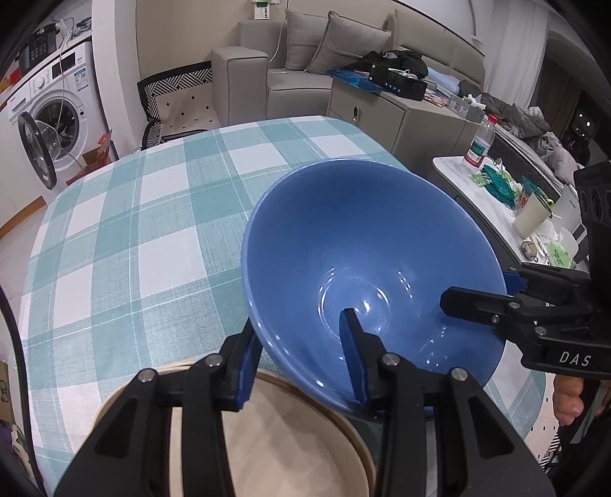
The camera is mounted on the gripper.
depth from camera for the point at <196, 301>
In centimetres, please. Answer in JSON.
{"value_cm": 19.4}
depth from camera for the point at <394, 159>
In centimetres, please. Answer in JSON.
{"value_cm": 37.7}
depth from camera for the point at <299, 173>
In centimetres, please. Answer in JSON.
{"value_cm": 14.2}
